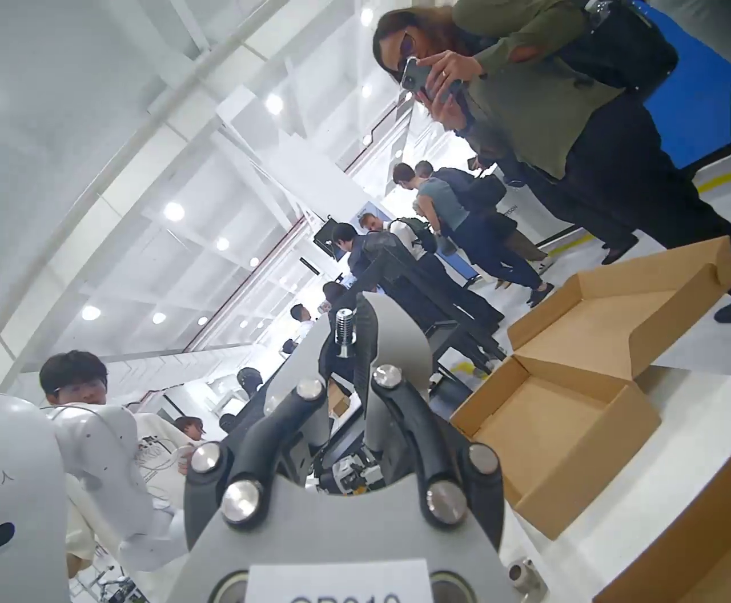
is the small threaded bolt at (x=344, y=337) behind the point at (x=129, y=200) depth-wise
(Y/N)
N.
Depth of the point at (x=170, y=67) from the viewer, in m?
1.71
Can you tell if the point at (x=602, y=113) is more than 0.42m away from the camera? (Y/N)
Y.
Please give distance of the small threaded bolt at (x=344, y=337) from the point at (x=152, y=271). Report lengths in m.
3.85
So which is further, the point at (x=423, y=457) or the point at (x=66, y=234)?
point at (x=66, y=234)
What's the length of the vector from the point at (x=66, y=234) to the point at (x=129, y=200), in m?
0.58
